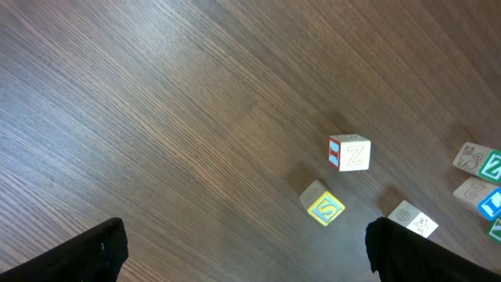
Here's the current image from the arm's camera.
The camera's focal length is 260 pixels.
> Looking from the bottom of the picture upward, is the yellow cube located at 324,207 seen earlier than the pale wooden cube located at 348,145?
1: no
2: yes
2
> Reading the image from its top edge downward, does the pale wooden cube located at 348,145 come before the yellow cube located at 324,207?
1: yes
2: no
1
